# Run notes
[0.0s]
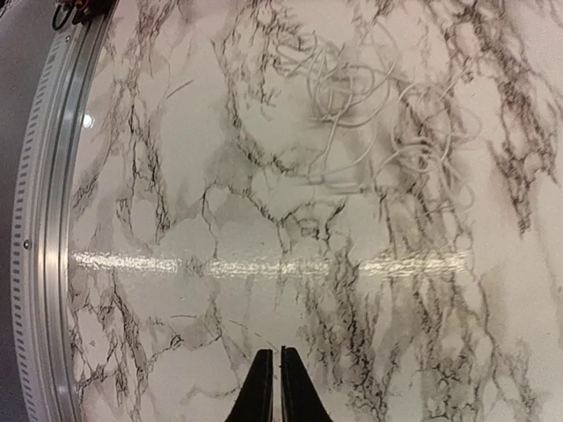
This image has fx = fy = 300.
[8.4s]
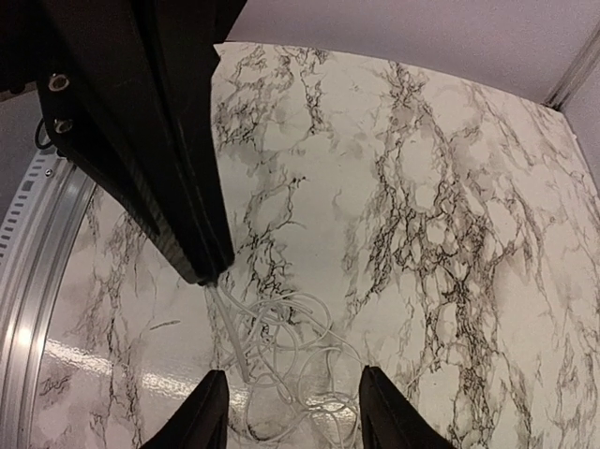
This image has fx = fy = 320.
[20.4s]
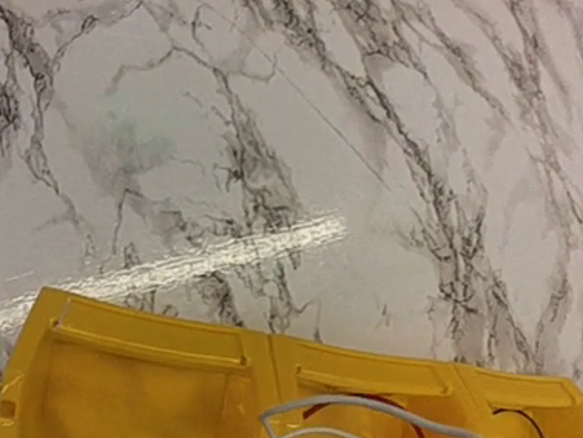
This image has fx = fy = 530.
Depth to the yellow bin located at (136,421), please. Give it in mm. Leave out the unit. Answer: 270
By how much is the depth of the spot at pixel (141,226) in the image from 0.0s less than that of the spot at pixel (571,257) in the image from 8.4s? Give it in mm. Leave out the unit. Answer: 75
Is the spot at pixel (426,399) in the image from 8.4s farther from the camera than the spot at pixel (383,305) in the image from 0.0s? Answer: yes
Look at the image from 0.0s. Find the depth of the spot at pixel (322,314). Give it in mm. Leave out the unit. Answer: 187
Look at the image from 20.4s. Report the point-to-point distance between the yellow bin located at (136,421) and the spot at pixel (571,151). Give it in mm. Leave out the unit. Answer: 412
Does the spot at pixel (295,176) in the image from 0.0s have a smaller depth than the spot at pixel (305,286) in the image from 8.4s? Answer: yes
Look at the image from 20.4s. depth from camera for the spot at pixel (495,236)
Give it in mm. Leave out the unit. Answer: 381
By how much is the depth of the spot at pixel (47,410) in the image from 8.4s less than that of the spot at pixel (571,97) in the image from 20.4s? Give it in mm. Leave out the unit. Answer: 250
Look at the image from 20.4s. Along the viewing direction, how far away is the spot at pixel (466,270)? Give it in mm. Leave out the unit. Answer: 365
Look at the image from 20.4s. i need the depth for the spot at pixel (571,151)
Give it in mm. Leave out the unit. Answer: 433
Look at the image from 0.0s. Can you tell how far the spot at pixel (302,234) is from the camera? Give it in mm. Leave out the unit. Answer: 198
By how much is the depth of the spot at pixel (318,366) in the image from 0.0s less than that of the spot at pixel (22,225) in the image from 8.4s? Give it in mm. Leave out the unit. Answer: 101
